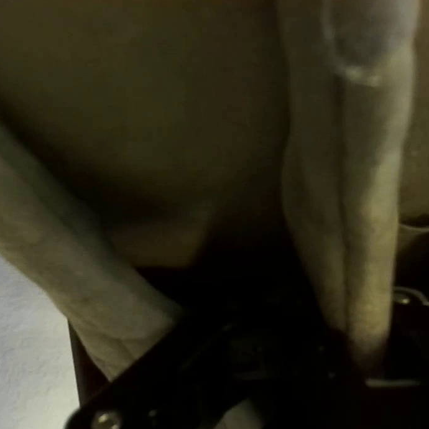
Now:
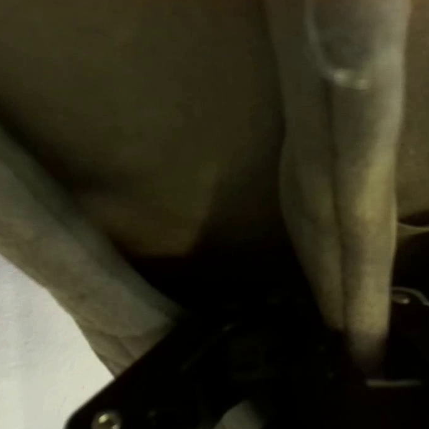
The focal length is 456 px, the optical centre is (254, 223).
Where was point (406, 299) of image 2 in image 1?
on the gripper
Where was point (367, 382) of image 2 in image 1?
on the gripper
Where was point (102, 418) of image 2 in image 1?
on the gripper
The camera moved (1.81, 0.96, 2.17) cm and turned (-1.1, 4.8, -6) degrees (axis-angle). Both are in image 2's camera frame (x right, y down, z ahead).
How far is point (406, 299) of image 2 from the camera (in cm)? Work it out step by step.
In image 1: it moves with the camera, so can't triangulate
Depth by eye ≈ 12.7 cm
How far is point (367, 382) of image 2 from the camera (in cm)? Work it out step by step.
In image 1: it moves with the camera, so can't triangulate
Depth by eye ≈ 8.9 cm
